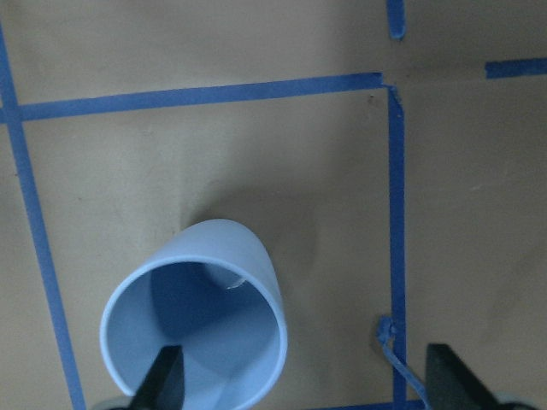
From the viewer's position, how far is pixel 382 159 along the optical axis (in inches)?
9.97

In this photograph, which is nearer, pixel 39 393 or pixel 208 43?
pixel 208 43

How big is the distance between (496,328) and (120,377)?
25.1cm

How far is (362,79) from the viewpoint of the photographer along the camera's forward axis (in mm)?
242

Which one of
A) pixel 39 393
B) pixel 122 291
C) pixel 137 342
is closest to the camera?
pixel 122 291

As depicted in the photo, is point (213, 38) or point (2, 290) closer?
point (213, 38)

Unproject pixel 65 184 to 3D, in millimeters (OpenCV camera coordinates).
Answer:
(-137, -13, 256)

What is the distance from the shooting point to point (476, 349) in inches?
11.30

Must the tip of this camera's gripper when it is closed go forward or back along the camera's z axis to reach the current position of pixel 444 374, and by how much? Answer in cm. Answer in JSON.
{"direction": "back", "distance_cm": 3.9}

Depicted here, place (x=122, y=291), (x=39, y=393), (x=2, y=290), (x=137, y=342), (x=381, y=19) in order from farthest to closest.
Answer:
(x=39, y=393)
(x=2, y=290)
(x=381, y=19)
(x=137, y=342)
(x=122, y=291)

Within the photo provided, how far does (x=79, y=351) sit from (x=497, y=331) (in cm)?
30.1

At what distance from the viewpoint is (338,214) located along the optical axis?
26.2cm

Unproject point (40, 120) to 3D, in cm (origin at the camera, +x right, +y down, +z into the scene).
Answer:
(-14.8, -5.2, 24.6)

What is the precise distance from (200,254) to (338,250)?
123 millimetres

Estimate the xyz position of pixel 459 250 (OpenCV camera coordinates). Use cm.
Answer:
(12.4, 3.1, 26.8)

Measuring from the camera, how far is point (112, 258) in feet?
0.881

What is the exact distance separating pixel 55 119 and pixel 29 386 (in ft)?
0.654

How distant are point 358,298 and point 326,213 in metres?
0.066

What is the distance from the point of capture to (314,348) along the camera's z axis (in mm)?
286

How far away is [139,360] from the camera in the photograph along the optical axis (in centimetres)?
19.0

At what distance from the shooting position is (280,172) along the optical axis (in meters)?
0.255

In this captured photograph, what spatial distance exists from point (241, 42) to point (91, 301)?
0.659 ft

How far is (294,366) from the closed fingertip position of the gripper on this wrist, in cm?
14.3

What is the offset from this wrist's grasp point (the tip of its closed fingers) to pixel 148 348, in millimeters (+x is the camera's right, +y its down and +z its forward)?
(-77, 15, 40)

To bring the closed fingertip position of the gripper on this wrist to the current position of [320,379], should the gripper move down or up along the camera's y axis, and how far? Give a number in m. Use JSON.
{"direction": "down", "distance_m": 0.071}

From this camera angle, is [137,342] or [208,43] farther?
[208,43]

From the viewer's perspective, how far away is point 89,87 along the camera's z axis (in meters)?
0.242
